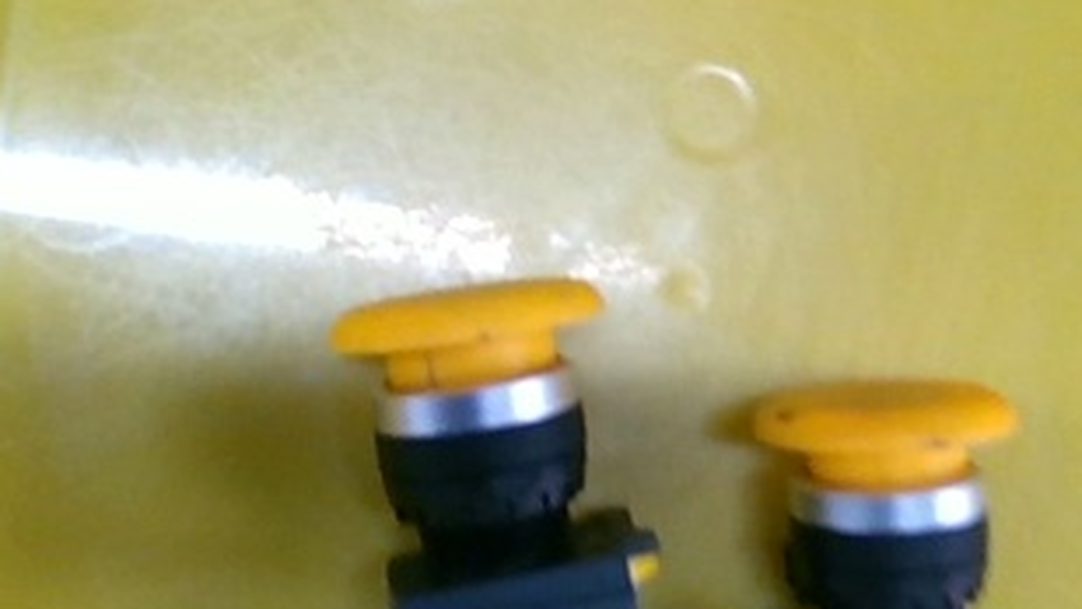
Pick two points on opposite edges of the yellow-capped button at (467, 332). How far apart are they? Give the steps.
Actual size ≈ 1.4 cm
Edge pixels: (461, 287), (475, 387)
Size in pixels = √((475 - 461)² + (387 - 287)²) = 101 px
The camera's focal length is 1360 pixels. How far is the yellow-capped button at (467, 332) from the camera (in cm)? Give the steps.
Distance from the camera = focal length × actual size / size in pixels = 1360 × 1.4 / 101 = 18.9 cm
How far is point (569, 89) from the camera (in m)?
0.22
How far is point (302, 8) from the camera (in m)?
0.21
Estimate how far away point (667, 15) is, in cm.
22.1
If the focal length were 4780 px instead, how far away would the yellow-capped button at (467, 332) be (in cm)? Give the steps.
Distance from the camera = focal length × actual size / size in pixels = 4780 × 1.4 / 101 = 66.3 cm
